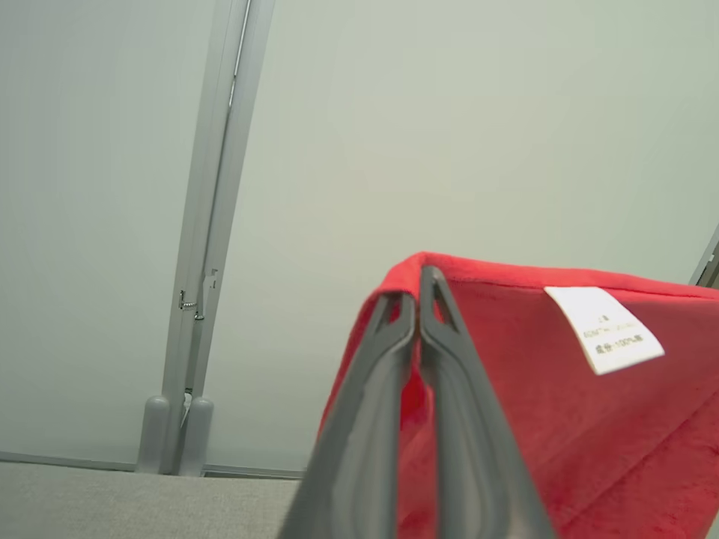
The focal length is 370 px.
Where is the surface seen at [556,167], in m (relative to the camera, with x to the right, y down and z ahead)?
(0.346, -0.180, 0.597)

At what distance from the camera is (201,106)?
0.528 meters

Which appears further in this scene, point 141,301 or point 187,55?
point 141,301

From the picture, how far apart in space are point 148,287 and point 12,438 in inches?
15.09

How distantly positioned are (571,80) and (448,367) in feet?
2.198

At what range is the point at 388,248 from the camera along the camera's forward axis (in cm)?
62.9

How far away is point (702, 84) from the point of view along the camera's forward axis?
1.831 feet

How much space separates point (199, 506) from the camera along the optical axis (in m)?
0.398

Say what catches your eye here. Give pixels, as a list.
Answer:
- white care label (604, 329)
- garment (598, 419)

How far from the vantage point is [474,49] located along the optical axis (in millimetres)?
530

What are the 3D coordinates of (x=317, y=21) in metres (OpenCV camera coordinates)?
(-0.058, -0.350, 0.507)

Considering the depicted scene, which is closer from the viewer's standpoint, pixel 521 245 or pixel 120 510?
pixel 120 510

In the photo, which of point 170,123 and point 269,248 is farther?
point 269,248

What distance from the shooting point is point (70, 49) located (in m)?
0.476

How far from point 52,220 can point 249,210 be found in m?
0.268

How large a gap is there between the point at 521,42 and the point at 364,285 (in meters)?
0.470

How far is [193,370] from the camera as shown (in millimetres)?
673

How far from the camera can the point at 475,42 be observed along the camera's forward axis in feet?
1.727
